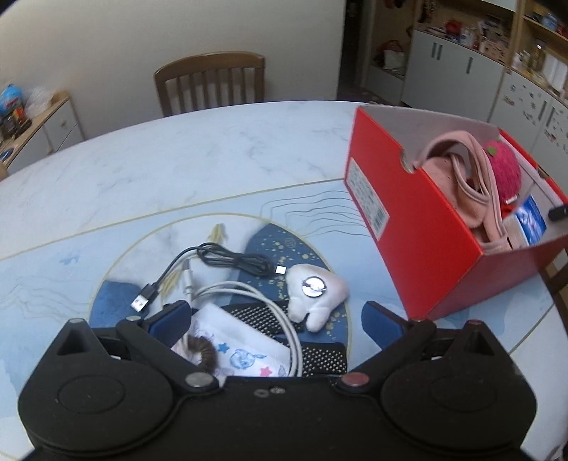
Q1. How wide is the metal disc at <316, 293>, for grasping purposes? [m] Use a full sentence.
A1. For the metal disc at <316, 293>, the width is 0.019 meters.

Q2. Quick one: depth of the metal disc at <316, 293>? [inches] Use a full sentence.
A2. From where the picture was taken, the metal disc at <316, 293> is about 8.1 inches away.

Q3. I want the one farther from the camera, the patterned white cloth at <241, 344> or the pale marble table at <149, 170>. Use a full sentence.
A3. Of the two, the patterned white cloth at <241, 344> and the pale marble table at <149, 170>, the farther is the pale marble table.

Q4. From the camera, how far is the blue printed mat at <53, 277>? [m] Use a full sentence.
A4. The z-distance from the camera to the blue printed mat at <53, 277> is 0.234 meters.

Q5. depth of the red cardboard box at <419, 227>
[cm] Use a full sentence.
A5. From where the picture was taken, the red cardboard box at <419, 227> is about 18.9 centimeters away.

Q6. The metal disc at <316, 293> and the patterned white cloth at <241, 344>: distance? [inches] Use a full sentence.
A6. The distance separating the metal disc at <316, 293> and the patterned white cloth at <241, 344> is roughly 2.8 inches.

